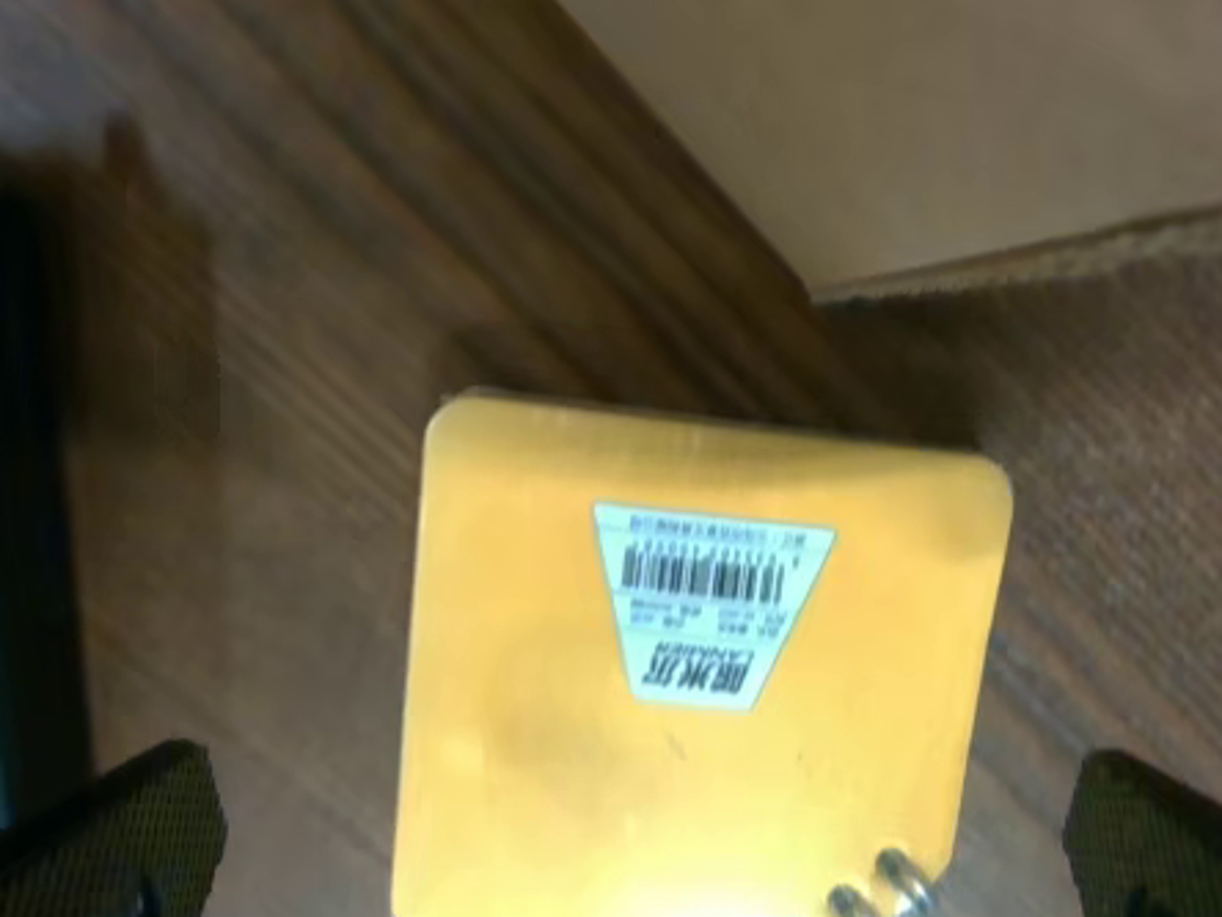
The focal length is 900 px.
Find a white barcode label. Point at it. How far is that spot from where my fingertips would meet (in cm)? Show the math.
Where the fingertips would meet: at (644, 788), depth ≈ 9.5 cm
White barcode label: at (705, 596), depth ≈ 11.9 cm
Forward = object depth - fingertip depth = 11.9 - 9.5 = 2.4 cm
Right of the fingertips ≈ 0.8 cm
Down from the fingertips ≈ -1.7 cm
Total distance = √(forward² + right² + down²) = √(2.4² + 0.8² + (-1.7)²) = 3.0 cm
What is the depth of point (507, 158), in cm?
12.4
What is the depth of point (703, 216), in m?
0.126
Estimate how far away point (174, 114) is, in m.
0.122
